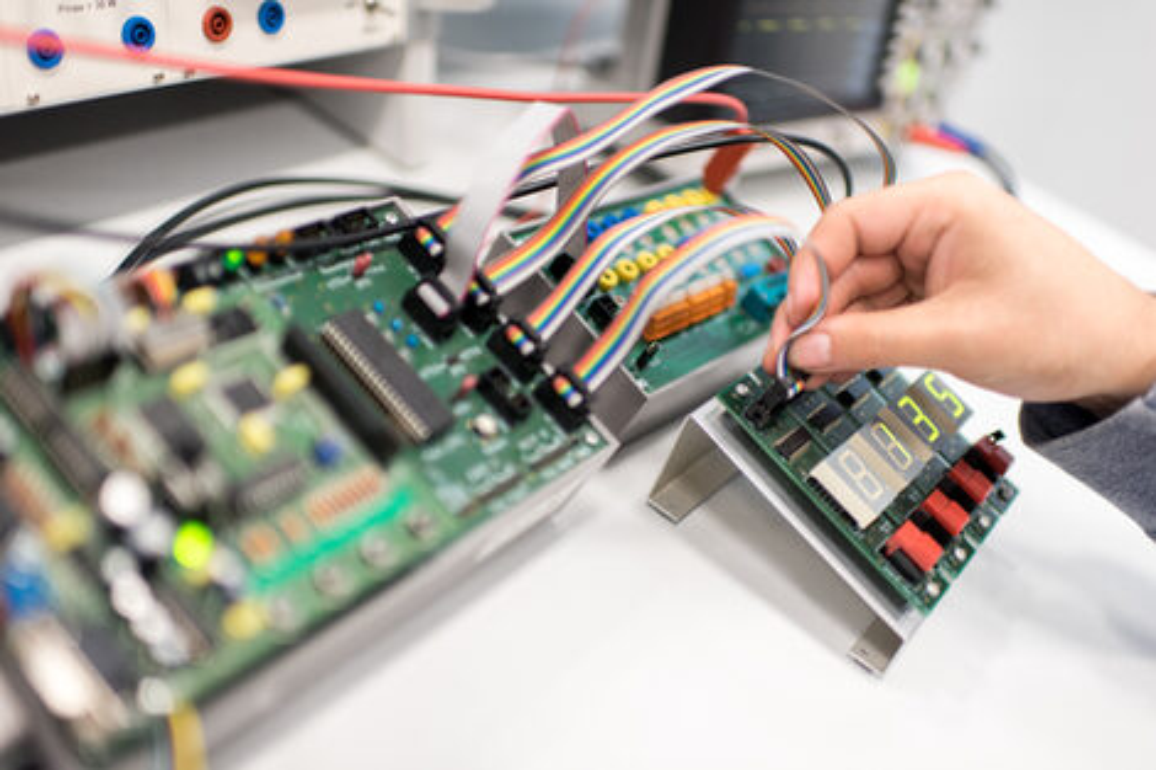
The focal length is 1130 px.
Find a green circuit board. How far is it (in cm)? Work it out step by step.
Position in the image: (884, 473)
Edge pixels: (739, 380), (985, 539)
Size in pixels = √((985 - 739)² + (539 - 380)²) = 293 px
Physical size ≈ 11.6 cm
Depth = focal length · physical size / size in pixels = 1130 · 11.6 / 293 = 44.7 cm
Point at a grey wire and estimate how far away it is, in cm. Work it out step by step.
Position in the image: (810, 318)
Edge pixels: (783, 380), (825, 261)
Size in pixels = √((825 - 783)² + (380 - 261)²) = 126 px
Physical size ≈ 4.8 cm
Depth = focal length · physical size / size in pixels = 1130 · 4.8 / 126 = 43.0 cm
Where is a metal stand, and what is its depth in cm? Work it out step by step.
Position in the image: (739, 461)
Edge pixels: (680, 434), (906, 640)
Size in pixels = √((906 - 680)² + (640 - 434)²) = 306 px
Physical size ≈ 11.8 cm
Depth = focal length · physical size / size in pixels = 1130 · 11.8 / 306 = 43.6 cm
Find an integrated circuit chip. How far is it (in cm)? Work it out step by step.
Position in the image: (387, 375)
Edge pixels: (333, 318), (439, 431)
Size in pixels = √((439 - 333)² + (431 - 318)²) = 155 px
Physical size ≈ 5.0 cm
Depth = focal length · physical size / size in pixels = 1130 · 5.0 / 155 = 36.5 cm
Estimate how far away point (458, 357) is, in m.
0.39
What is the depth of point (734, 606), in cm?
43.1
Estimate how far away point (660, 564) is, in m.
0.44
